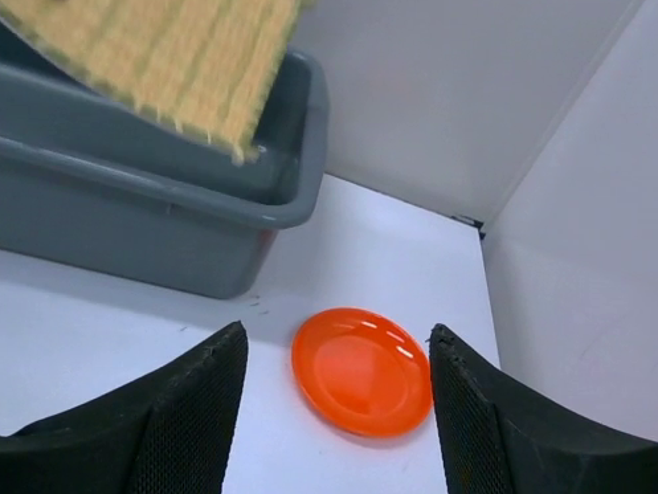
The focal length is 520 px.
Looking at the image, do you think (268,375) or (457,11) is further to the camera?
(457,11)

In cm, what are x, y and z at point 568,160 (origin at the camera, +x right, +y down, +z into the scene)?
(30.1, -10.8, 63.9)

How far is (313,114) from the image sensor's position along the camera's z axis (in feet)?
1.84

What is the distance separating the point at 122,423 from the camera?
0.08m

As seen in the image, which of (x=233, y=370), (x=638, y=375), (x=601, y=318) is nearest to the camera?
(x=233, y=370)

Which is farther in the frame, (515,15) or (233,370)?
(515,15)

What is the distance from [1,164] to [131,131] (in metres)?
0.25

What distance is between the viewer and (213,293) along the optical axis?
52.5 cm

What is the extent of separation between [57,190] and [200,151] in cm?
25.4

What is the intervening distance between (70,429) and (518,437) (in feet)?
0.20

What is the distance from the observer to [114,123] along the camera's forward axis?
662 mm

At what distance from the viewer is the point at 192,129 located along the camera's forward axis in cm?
39.3

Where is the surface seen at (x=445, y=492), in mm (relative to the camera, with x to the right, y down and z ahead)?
(104, 219, 450)

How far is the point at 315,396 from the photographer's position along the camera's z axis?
1.549 feet

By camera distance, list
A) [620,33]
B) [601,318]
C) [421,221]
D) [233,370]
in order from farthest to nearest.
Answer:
[421,221] → [620,33] → [601,318] → [233,370]

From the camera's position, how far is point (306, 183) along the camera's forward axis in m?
0.47

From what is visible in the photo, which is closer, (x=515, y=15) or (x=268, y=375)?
(x=268, y=375)

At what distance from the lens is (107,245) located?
19.12 inches

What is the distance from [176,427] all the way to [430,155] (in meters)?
0.72

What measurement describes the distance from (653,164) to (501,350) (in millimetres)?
283

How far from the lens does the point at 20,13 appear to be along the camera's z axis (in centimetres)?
35.0

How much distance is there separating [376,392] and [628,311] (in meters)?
0.24

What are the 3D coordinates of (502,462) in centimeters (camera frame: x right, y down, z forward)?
(2.5, 3.1, 7.1)
